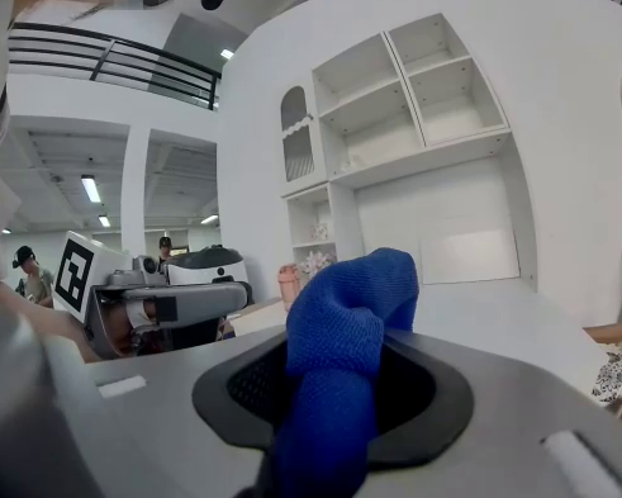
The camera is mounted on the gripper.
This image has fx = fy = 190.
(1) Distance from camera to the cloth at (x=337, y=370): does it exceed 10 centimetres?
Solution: No.
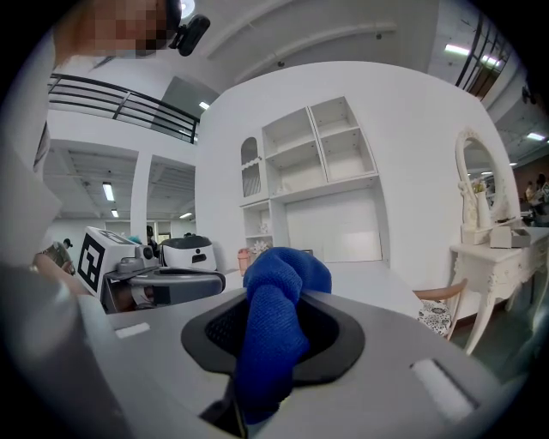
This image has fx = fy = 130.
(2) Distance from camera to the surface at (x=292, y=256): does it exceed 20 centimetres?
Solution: No.
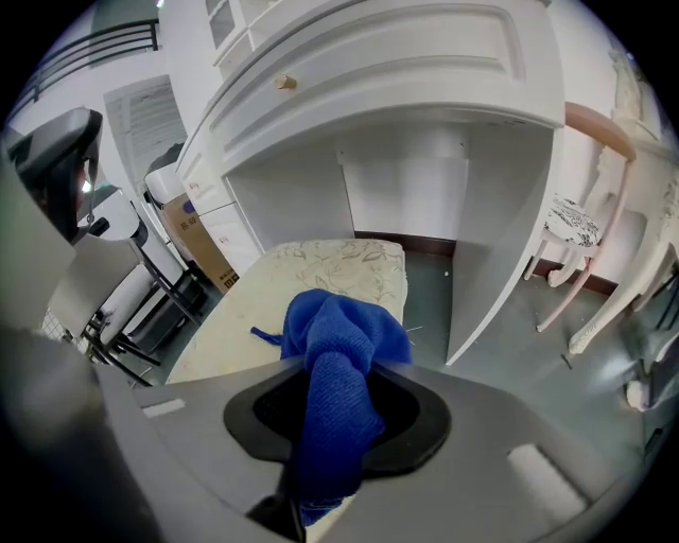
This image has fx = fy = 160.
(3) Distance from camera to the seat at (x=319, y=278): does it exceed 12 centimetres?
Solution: Yes.
